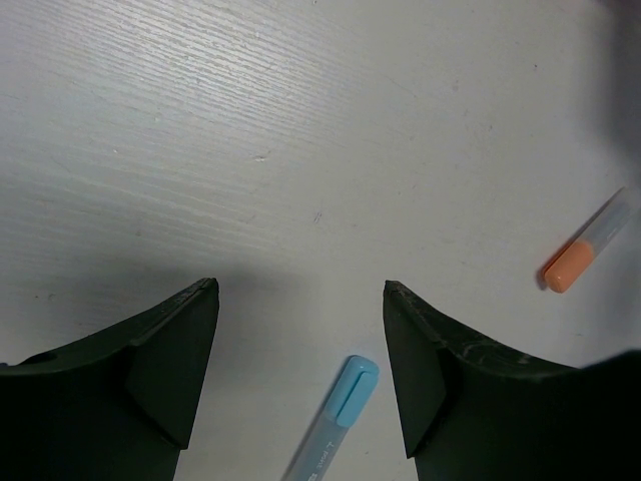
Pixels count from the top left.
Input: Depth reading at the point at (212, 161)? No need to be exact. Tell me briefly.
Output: 20 cm or so.
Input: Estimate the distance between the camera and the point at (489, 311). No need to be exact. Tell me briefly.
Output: Maybe 31 cm.
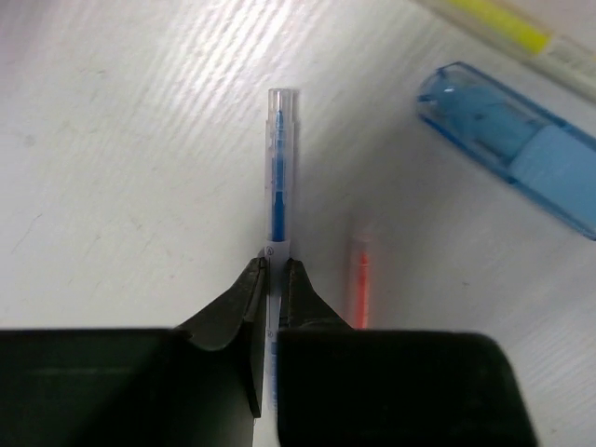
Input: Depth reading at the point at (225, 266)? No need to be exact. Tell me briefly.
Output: 15 cm or so.
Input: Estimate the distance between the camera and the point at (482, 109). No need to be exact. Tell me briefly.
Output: Maybe 12 cm.
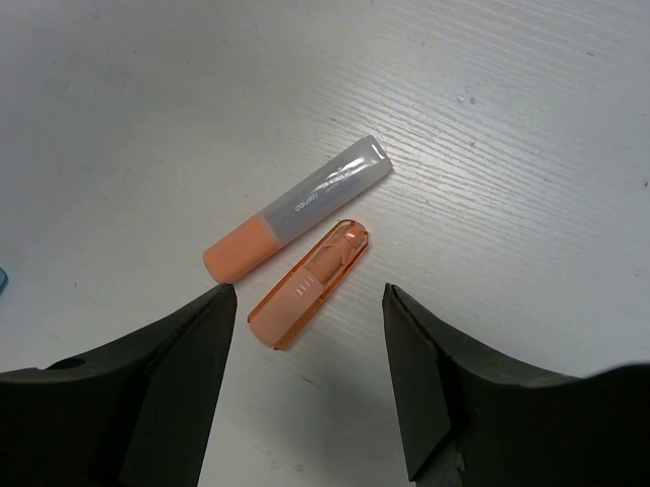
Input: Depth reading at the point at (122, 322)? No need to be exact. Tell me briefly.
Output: 26 cm or so.
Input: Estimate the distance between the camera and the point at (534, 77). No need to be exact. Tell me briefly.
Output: Maybe 20 cm.
